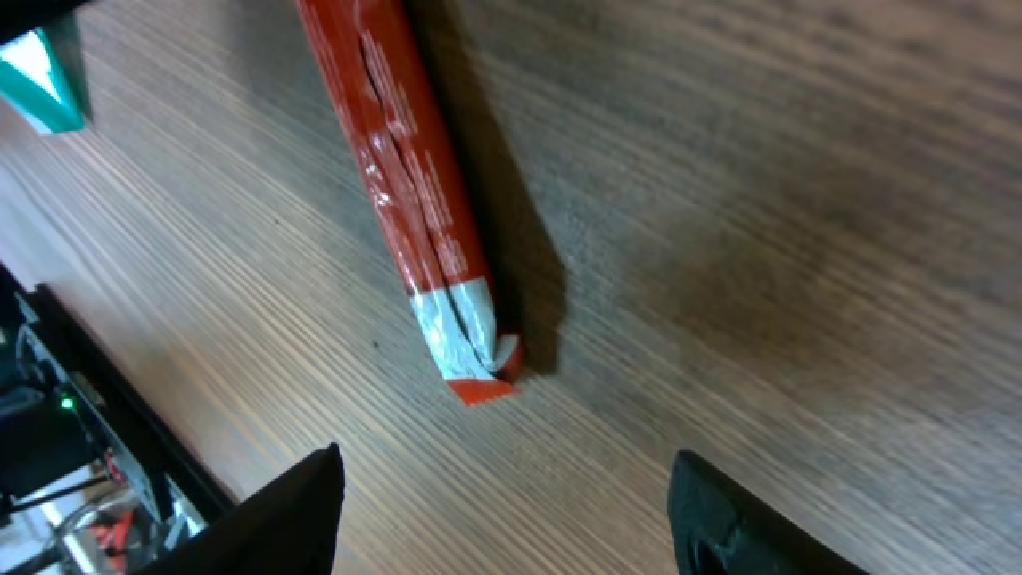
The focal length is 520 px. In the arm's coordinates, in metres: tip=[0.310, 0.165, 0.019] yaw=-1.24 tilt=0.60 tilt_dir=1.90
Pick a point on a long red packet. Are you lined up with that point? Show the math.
Long red packet: at (360, 32)
Where the gripper would land if it went straight down: (590, 385)
Error right in the image ≈ -0.052 m
Error up in the image ≈ 0.075 m
Image right, in the arm's axes = (cos(yaw), sin(yaw)) = (cos(-1.24), sin(-1.24)) = (0.325, -0.946)
Image up, in the arm's axes = (-sin(yaw), cos(yaw)) = (0.946, 0.325)
Move = error right · image right + error up · image up = -0.052 · (0.325, -0.946) + 0.075 · (0.946, 0.325) = (0.054, 0.074) m
New position = tip + move = (0.310, 0.165) + (0.054, 0.074) = (0.364, 0.239) m
Length of the move = √(0.054² + 0.074²) = 0.092 m
Lined up (within 0.02 m)? 0.092 ≥ 0.02, so no
